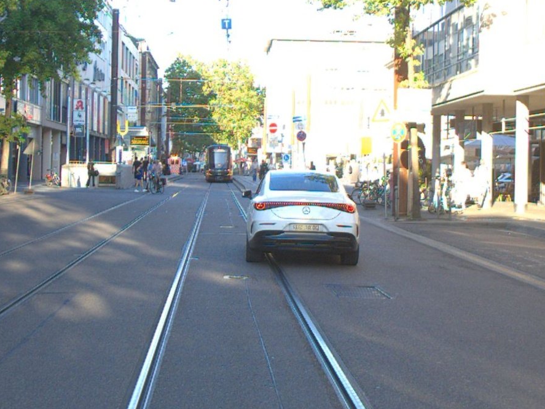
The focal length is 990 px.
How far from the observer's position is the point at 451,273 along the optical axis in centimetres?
1525

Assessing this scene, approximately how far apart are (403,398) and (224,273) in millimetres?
7716

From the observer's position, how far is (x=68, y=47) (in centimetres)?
3999

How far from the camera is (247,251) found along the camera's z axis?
712 inches

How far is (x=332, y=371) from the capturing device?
7.71m

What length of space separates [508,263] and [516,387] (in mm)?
10591

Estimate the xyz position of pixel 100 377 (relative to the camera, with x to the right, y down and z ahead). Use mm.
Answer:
(-1240, 1185, 7185)

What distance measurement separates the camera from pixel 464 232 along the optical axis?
81.5 feet

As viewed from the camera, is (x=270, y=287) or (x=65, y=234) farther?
(x=65, y=234)

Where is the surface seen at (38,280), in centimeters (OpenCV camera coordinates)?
(-316, 97, 1338)

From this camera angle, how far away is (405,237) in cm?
2314

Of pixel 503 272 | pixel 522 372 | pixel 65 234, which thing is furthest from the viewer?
pixel 65 234

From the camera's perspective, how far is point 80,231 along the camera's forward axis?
894 inches

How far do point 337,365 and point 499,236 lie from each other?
53.5ft

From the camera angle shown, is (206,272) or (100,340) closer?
(100,340)

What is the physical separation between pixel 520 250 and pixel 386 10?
33.5 feet

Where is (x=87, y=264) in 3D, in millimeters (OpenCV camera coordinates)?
(-2881, 882, 15459)

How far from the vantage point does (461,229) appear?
1023 inches

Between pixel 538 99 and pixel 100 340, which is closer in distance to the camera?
pixel 100 340

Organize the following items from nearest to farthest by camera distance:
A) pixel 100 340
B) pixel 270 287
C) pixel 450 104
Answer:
pixel 100 340 → pixel 270 287 → pixel 450 104

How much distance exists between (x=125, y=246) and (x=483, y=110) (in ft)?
73.8

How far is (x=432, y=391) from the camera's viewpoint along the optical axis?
7081 mm

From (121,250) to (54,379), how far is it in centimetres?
1089
